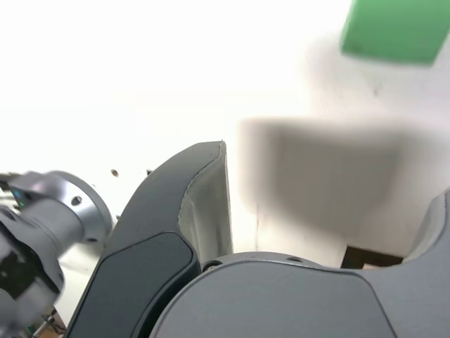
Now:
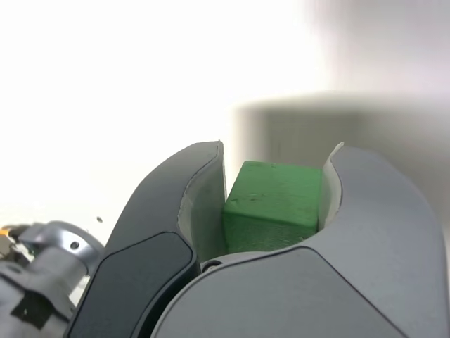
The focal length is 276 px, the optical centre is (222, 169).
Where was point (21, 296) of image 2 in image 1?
[10, 246]
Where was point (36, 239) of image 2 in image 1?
[32, 187]
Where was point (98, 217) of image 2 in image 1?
[112, 170]
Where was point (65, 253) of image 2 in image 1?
[64, 208]
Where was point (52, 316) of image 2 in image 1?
[39, 279]
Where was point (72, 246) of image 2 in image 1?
[73, 202]
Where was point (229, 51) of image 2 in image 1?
out of view
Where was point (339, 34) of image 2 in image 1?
out of view
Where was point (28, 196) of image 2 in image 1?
[32, 136]
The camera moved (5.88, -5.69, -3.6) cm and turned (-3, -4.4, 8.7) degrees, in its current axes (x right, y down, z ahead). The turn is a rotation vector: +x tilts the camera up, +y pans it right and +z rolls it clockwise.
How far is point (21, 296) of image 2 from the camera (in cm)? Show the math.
Same point in image 1: (10, 246)
Lens distortion: small
With the camera's turn undone = (10, 246) rotated by (3, 4.4, -8.7) degrees = (56, 255)
Parallax in y = 255 - 296 = -41 px
Pixels from centre = 255 - 169 = 86 px
Depth = (focal length * move down - pixels from centre * move ahead) / parallax = (276 * (-5.69) - 86 * (-3.6)) / (-41) = (-1570.44 - (-309.6)) / (-41) = -1260.84 / (-41) = 30.8 cm
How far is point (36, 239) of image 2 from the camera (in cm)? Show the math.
Same point in image 1: (32, 187)
Lens distortion: small
With the camera's turn undone = (32, 187) rotated by (3, 4.4, -8.7) degrees = (66, 198)
Parallax in y = 198 - 239 = -41 px
Pixels from centre = 198 - 169 = 29 px
Depth = (focal length * move down - pixels from centre * move ahead) / parallax = (276 * (-5.69) - 29 * (-3.6)) / (-41) = (-1570.44 - (-104.4)) / (-41) = -1466.04 / (-41) = 35.8 cm
